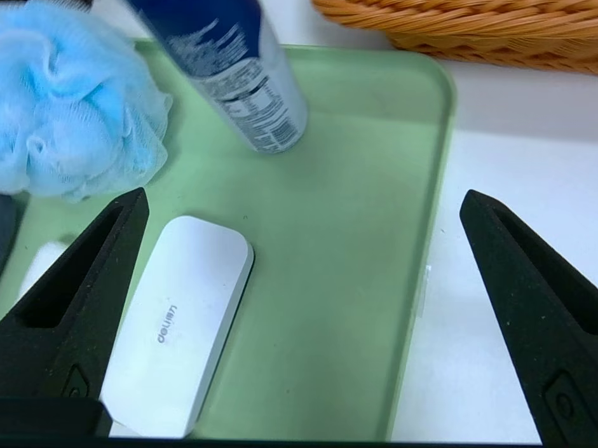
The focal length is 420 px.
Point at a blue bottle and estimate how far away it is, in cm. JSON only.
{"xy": [208, 26], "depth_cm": 15.8}
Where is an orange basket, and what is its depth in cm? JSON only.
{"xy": [595, 32], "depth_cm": 16.5}
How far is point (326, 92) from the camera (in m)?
0.286
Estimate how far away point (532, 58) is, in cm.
23.7
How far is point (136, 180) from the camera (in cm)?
27.5
